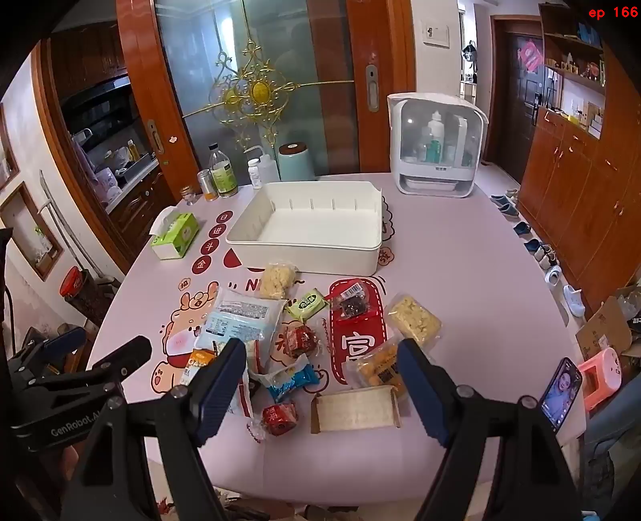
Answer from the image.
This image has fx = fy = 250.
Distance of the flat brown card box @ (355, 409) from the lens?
0.289 m
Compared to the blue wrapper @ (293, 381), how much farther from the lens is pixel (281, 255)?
0.136 m
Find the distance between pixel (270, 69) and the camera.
0.547 m
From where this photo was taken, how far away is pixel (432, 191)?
0.648 m
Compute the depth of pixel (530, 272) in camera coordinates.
0.436 m
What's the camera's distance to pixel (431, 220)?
0.589 m
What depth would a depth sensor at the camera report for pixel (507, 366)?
0.317 m
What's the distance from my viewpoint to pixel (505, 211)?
1.706 m
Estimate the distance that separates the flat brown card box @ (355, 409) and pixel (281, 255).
0.313 m
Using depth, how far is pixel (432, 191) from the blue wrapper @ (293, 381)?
0.634 m
